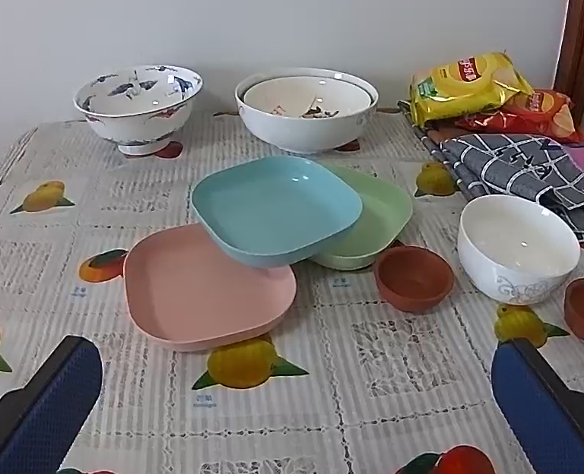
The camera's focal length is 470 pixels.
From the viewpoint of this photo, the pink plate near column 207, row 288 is 41 cm away.
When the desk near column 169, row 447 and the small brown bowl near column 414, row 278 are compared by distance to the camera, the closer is the desk.
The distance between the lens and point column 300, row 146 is 59 cm.
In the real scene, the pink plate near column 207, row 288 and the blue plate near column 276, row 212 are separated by 10 cm, point to point.
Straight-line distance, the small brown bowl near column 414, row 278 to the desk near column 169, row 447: 26 cm.
